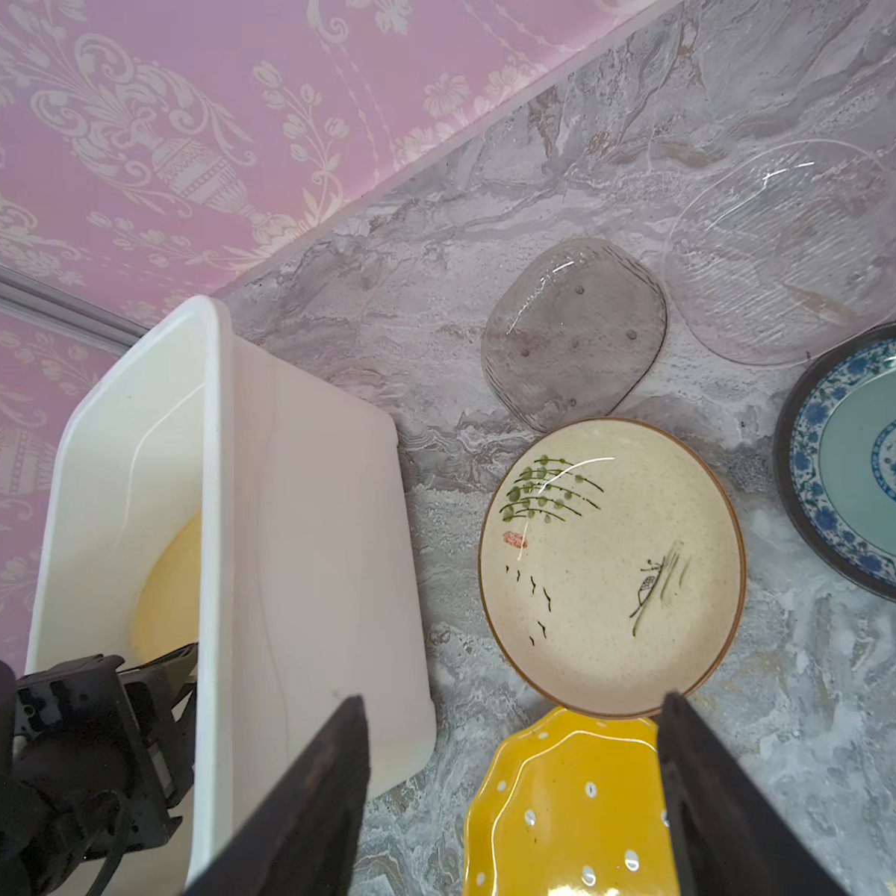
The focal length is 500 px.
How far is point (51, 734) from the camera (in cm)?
25.1
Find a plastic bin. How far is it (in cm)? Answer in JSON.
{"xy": [328, 605], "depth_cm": 32.4}
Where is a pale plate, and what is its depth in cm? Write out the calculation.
Location: (611, 543)
Edge pixels: (479, 568), (744, 568)
Apparent size = 744 - 479 = 265 px
Physical size ≈ 17.7 cm
Depth = focal length * physical size / apparent size = 500 * 17.7 / 265 = 33.4 cm
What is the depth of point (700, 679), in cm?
28.3
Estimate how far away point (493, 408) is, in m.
0.436
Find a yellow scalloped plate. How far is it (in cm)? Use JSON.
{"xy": [567, 823], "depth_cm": 32.3}
